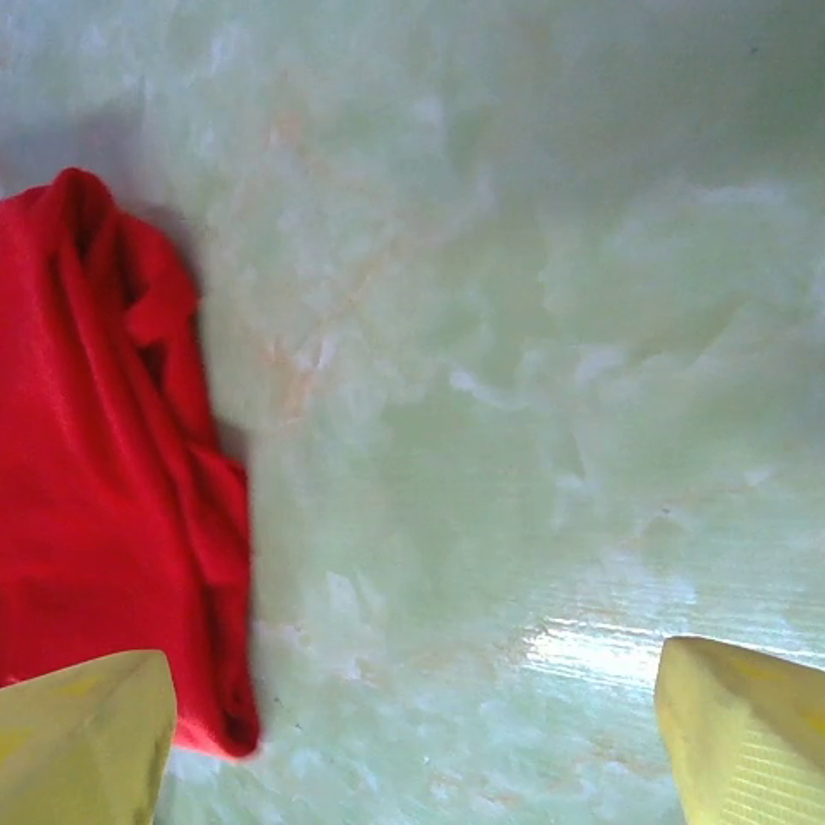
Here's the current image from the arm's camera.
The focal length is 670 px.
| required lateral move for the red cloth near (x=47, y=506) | Left |
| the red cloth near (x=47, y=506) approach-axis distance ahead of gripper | 14.4 cm |
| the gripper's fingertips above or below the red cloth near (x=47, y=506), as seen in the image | Below |
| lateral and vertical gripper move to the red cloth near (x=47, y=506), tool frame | 13.6 cm to the left, 6.5 cm down |
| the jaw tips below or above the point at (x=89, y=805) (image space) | Above |
